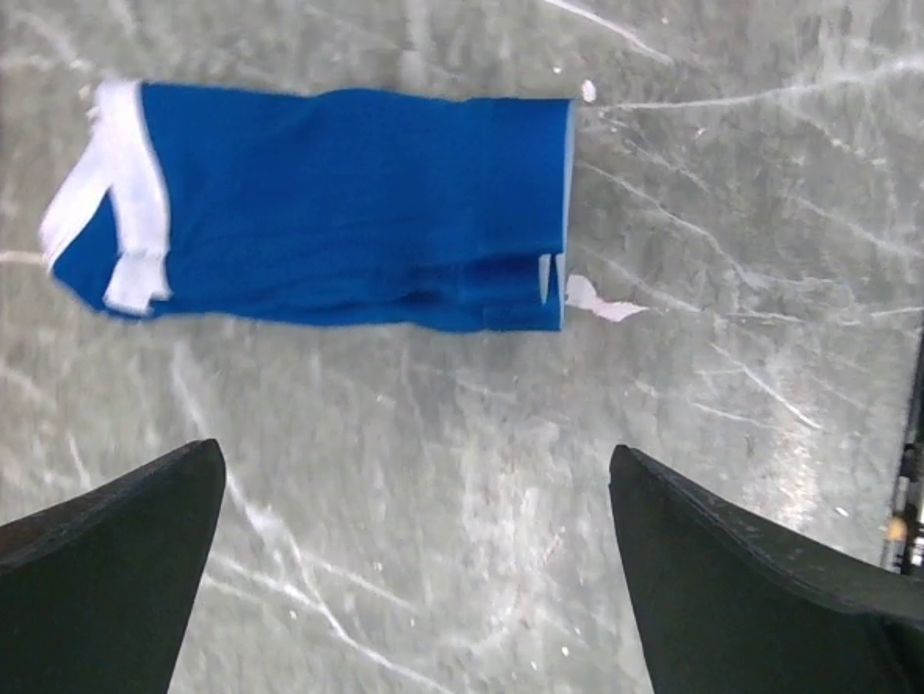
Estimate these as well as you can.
Q: In which horizontal direction in the image should the gripper be moved to increase its clearance from the blue fabric near (367, 202)?
A: right
Q: If the gripper travels 210 mm the way it's pointing, do its fingertips stop short of the point level with the blue fabric near (367, 202)? (Y/N)
A: N
